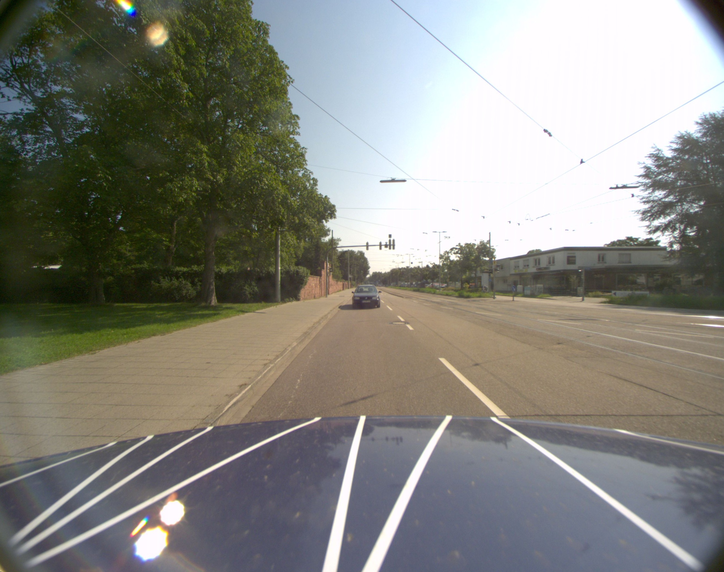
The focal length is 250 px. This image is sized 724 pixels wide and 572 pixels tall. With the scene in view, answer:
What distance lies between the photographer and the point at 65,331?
7.48 m

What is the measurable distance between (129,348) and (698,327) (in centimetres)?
1790

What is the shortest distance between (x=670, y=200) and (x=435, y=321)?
33.5 m

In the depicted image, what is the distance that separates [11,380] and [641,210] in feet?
148

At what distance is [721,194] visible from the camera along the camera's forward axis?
22.2m

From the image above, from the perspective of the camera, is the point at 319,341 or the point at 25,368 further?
the point at 319,341

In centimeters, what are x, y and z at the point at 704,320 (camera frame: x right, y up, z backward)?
(1470, -136, -1097)

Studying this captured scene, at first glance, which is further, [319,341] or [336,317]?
[336,317]

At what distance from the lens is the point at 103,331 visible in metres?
7.47

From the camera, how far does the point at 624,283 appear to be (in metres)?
33.4

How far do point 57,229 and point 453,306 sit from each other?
19841mm

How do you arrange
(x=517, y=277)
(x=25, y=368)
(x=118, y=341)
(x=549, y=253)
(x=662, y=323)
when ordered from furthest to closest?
(x=517, y=277) → (x=549, y=253) → (x=662, y=323) → (x=118, y=341) → (x=25, y=368)

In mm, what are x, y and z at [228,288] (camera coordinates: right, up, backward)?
(-9214, 61, -17308)

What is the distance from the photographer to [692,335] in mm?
7899

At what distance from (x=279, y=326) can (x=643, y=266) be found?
44585 mm

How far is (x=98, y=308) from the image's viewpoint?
509 inches

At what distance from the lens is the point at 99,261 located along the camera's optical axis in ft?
40.9

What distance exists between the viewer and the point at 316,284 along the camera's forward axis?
23959mm

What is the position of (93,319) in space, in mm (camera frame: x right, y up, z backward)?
(-10294, -1174, -9717)

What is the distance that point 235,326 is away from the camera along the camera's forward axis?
29.2 feet

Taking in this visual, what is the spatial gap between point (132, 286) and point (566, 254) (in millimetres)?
48942

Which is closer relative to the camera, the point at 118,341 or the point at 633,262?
the point at 118,341

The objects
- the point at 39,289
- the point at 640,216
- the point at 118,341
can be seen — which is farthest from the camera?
the point at 640,216
